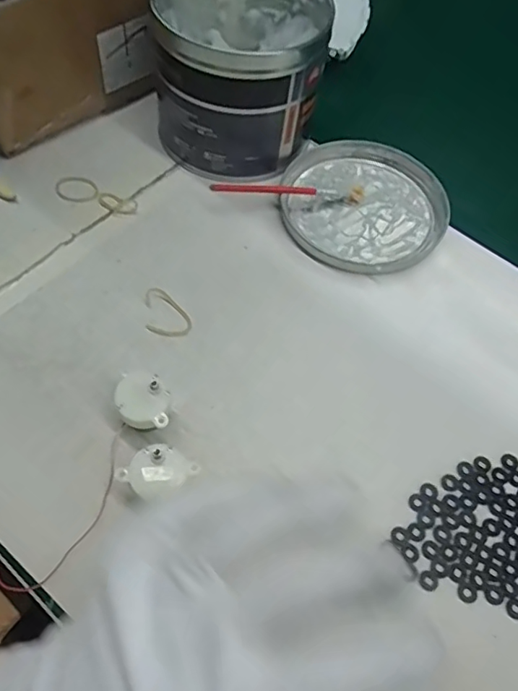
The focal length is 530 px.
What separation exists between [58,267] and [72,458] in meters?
0.146

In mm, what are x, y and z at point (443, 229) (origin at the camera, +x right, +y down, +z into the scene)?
(141, -88, 415)

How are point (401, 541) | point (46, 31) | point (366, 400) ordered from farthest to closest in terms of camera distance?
point (46, 31)
point (366, 400)
point (401, 541)

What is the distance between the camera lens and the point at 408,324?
38.2 centimetres

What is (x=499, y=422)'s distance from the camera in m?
0.346

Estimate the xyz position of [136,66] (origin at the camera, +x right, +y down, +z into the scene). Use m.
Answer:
(-0.103, -0.233, 0.455)

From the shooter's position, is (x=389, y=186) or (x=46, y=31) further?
(x=389, y=186)

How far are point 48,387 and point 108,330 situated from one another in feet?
0.179

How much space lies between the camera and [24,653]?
189 millimetres

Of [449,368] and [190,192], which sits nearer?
[449,368]

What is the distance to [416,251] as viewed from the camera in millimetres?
414

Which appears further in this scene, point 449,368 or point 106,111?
point 106,111

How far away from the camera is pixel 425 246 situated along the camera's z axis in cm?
41.6

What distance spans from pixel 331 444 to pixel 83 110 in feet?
1.122

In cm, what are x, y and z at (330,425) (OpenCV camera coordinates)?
(4.5, 5.1, 33.3)

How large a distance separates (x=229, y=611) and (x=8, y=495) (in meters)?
0.183

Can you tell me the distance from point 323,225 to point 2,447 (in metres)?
0.280

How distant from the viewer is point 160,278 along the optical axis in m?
0.375

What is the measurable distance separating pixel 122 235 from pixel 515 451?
12.15 inches

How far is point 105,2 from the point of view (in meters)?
0.399

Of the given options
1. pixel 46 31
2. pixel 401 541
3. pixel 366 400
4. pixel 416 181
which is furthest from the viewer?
pixel 416 181

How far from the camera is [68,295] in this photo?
363mm

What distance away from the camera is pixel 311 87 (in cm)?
39.9
